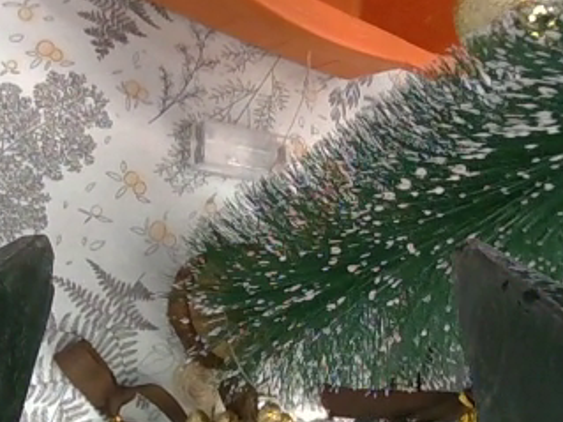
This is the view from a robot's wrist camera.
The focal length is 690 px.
Tell me how far into the scene the spot at (x=2, y=406) sits, measured from the camera. (in metres)
Answer:
0.122 m
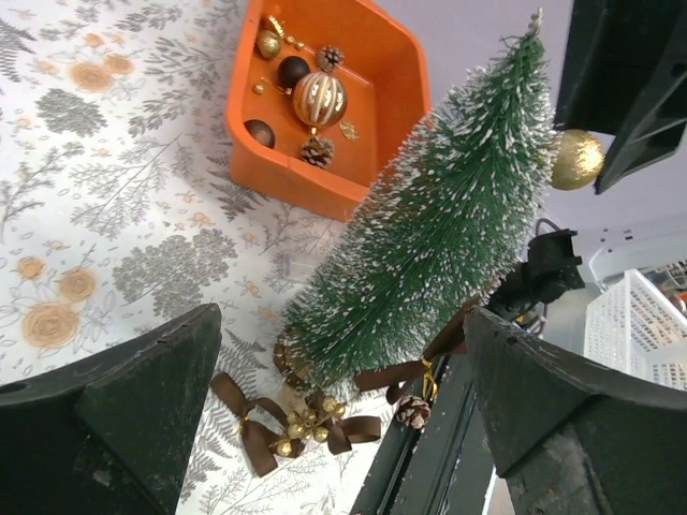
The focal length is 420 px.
Tell me how far into the scene the spot at (x=50, y=89) sits, measured from the camera. (in metres)
Answer:
0.438 m
